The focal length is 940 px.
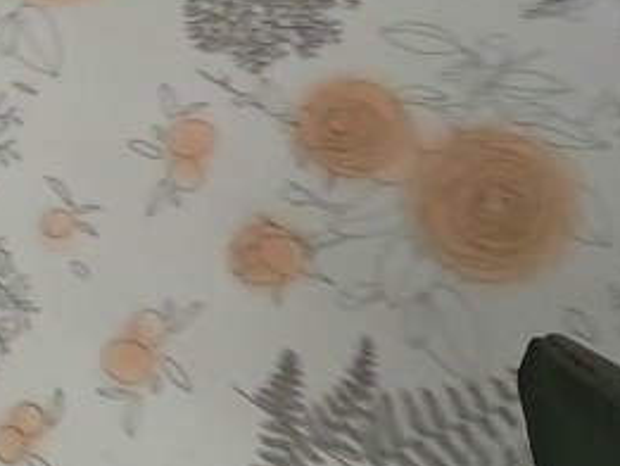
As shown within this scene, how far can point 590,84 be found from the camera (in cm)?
23.8

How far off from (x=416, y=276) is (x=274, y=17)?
3.23 inches

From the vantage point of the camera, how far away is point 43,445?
0.232m

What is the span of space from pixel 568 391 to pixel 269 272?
117mm

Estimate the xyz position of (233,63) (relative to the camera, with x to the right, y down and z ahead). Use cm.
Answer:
(-2.1, -4.6, 25.4)

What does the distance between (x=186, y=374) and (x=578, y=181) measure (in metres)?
0.107

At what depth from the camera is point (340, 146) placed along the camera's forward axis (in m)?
0.243

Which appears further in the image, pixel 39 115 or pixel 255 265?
pixel 39 115

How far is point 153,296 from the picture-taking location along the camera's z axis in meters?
0.239

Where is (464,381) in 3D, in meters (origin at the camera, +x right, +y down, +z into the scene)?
(0.036, 0.035, 0.222)

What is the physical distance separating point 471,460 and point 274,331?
2.19 inches

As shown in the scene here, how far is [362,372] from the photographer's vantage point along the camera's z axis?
0.226m

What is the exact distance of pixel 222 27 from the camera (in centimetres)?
25.7

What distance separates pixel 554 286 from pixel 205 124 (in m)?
0.099

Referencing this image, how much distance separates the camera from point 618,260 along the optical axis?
0.225 m

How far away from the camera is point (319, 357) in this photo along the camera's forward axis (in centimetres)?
22.9

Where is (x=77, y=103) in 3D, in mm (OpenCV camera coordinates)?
(-65, -36, 257)

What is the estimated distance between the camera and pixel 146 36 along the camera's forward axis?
25.9cm

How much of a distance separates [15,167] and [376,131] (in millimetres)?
99

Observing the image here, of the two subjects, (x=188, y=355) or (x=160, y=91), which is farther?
(x=160, y=91)
